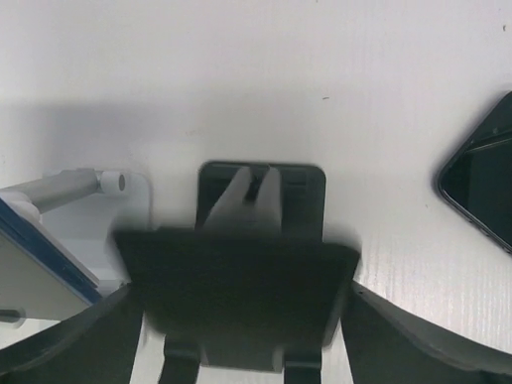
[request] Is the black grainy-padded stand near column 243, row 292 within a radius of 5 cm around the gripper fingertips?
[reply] Yep.
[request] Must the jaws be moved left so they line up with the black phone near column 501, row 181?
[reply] Nope.
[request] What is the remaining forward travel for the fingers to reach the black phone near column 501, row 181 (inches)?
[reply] Something like 2.9 in.
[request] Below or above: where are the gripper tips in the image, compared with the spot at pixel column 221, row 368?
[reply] In the image, the gripper tips are above the spot at pixel column 221, row 368.
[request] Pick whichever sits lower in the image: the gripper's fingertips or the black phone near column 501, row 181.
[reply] In the image, the gripper's fingertips appear lower than the black phone near column 501, row 181.
